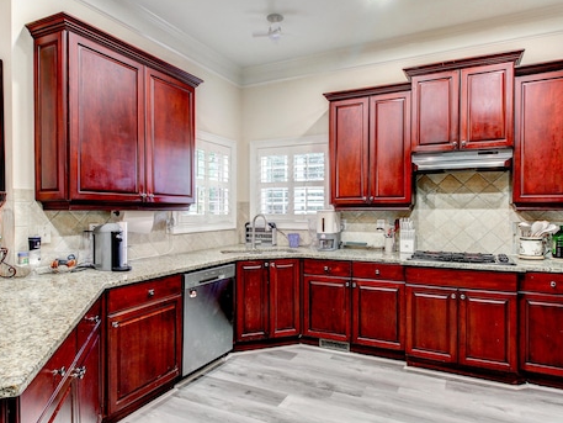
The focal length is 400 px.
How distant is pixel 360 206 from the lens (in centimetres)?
398

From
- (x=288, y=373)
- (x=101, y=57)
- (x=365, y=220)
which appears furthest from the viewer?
(x=365, y=220)

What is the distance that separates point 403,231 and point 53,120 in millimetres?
3015

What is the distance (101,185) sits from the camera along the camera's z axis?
2.74m

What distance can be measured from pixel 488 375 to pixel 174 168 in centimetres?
308

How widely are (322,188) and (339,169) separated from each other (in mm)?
515

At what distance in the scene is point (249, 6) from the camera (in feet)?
11.6

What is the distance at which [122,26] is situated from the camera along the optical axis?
3.42m

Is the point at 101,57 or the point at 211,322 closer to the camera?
the point at 101,57

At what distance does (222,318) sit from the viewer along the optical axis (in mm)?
3473

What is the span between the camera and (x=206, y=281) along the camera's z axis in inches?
129

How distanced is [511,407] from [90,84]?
3.61 m

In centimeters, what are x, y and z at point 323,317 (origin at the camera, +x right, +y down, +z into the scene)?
(41, 103, 382)

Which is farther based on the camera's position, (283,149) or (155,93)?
(283,149)

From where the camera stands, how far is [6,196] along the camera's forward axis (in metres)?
2.62

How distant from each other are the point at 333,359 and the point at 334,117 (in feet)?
7.73

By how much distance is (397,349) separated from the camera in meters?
3.48

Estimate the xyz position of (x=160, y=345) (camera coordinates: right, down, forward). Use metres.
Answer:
(-0.86, 0.96, 2.80)

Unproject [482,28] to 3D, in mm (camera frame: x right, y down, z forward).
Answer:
(1878, -1698, 3755)

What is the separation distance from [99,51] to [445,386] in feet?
11.5

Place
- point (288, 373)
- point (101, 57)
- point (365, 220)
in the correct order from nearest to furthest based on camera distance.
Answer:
1. point (101, 57)
2. point (288, 373)
3. point (365, 220)

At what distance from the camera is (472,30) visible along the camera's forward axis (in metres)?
3.80

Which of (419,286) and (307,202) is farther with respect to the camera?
(307,202)
